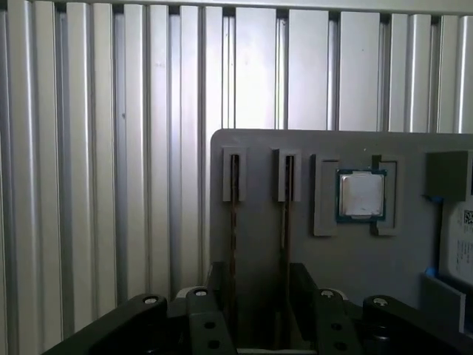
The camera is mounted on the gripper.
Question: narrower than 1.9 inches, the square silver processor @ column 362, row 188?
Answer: Yes

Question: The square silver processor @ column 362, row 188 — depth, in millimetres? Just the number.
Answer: 203

